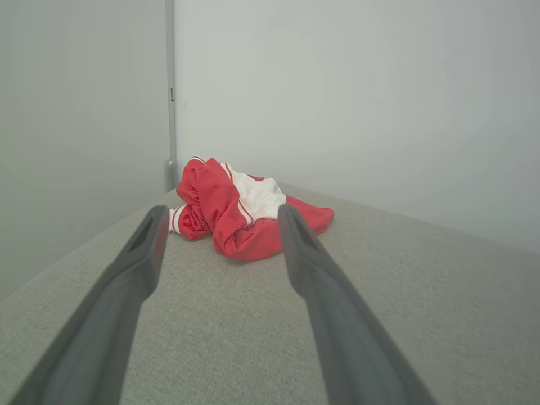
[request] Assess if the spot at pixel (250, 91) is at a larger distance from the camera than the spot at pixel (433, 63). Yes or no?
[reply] yes
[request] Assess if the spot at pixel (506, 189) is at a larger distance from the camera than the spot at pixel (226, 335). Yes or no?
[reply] yes
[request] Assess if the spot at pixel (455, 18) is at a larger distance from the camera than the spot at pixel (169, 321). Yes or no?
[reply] yes
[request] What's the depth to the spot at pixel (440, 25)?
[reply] 0.544 m
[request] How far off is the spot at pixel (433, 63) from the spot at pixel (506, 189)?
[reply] 0.300 m
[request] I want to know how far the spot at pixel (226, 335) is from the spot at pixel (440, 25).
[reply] 0.659 m
